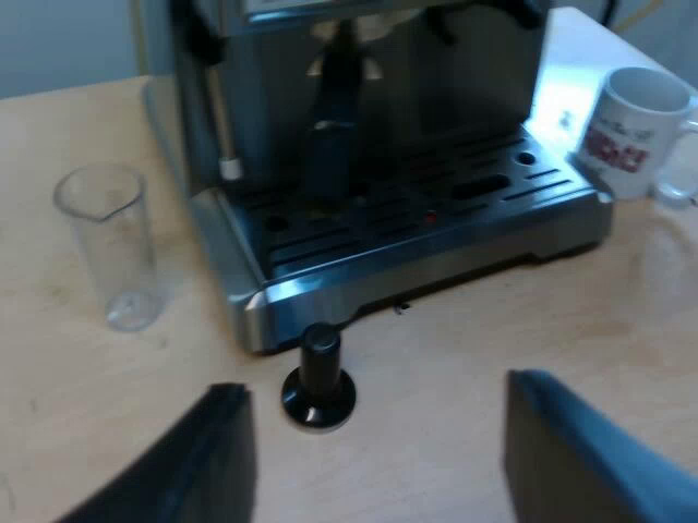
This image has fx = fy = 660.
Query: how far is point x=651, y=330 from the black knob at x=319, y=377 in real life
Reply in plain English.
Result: I'd say 268 millimetres.
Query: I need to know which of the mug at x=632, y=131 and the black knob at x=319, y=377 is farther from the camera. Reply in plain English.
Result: I'd go with the mug.
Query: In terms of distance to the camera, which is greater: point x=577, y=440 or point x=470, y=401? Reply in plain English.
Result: Point x=470, y=401 sits farther back.
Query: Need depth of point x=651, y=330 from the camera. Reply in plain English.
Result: Point x=651, y=330 sits about 506 millimetres away.
